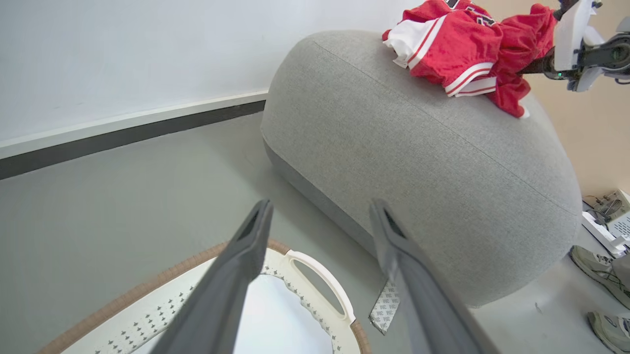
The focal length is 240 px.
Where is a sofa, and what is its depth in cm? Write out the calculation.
Pixel: (418, 162)
Endpoints: (273, 80), (575, 239)
Apparent size = sqrt((575 - 273)^2 + (239 - 80)^2) = 341 px
True size ≈ 53.5 cm
Distance = focal length * true size / apparent size = 240 * 53.5 / 341 = 37.7 cm
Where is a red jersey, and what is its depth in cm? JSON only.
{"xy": [443, 44], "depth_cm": 31.7}
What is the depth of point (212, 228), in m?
0.461
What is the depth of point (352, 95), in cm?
37.5
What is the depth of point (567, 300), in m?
0.685
